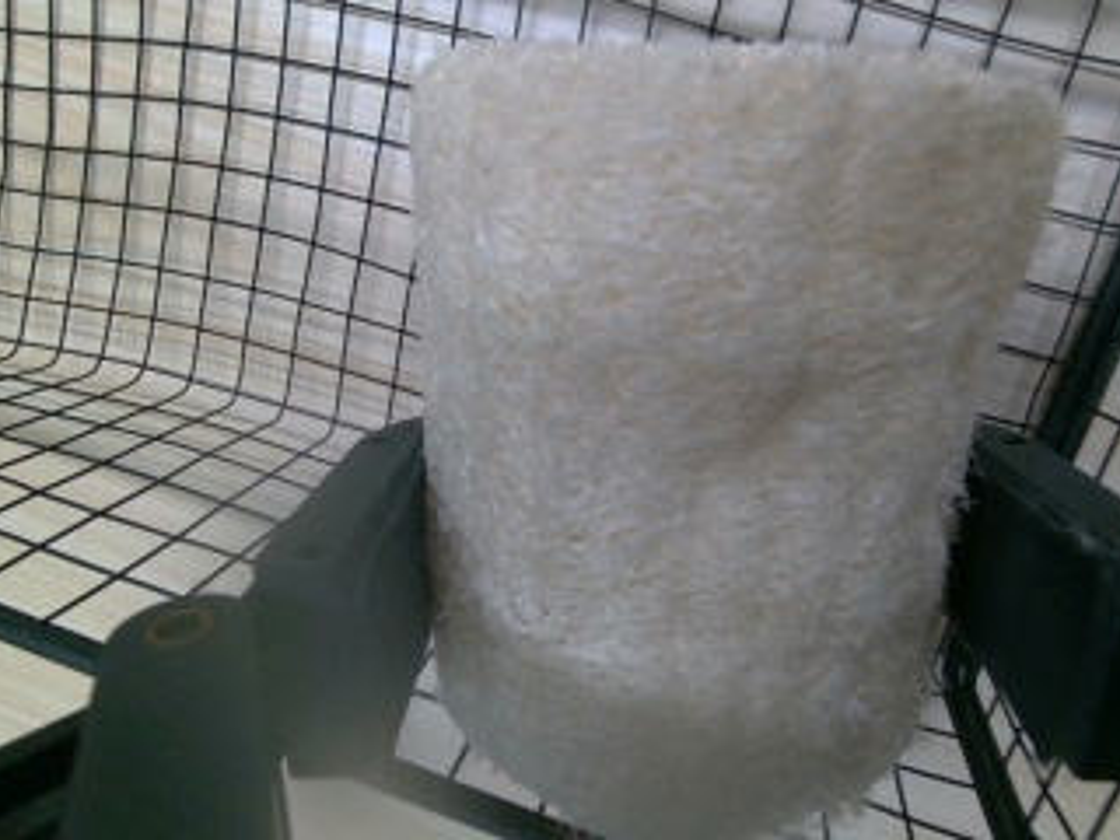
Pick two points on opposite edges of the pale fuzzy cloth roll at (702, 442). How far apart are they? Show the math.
Physical span ≈ 5.1 cm
Opposite edges: (428, 442), (964, 442)
Span in pixels = 964 − 428 = 536 px
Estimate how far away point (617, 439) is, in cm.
6.6
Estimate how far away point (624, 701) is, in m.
0.07
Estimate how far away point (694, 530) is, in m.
0.07
